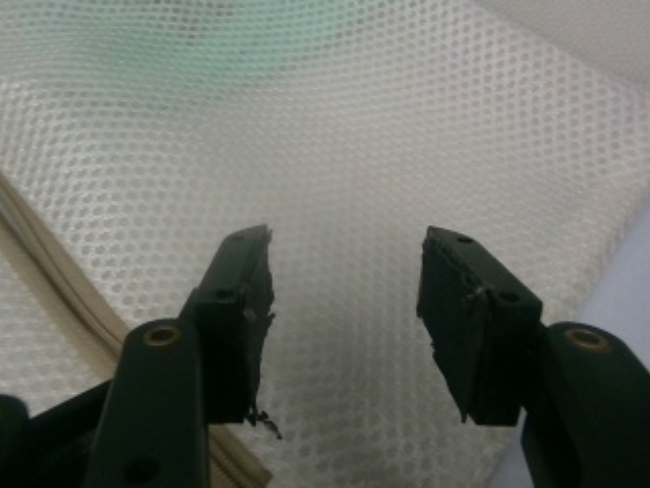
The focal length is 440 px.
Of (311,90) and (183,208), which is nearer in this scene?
(183,208)

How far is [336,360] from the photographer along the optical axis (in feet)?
0.41

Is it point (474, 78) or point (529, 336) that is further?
point (474, 78)

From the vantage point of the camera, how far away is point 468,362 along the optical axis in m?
0.08

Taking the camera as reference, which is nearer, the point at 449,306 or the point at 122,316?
the point at 449,306

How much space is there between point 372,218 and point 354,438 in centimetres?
6.9

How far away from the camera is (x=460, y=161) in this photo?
16.5cm

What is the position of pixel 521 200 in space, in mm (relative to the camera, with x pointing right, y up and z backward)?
(69, 15, -159)

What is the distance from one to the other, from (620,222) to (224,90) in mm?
151

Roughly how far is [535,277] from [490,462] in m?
0.07

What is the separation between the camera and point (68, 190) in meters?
0.14

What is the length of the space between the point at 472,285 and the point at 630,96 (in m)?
0.15

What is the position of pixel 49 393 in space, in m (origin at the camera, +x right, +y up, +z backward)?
(-0.064, -0.035, -0.098)

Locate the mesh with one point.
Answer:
[330,133]

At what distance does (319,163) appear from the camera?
15.9 cm

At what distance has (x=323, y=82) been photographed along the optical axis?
17.6 cm

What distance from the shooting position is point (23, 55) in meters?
0.16

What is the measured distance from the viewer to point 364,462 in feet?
0.38
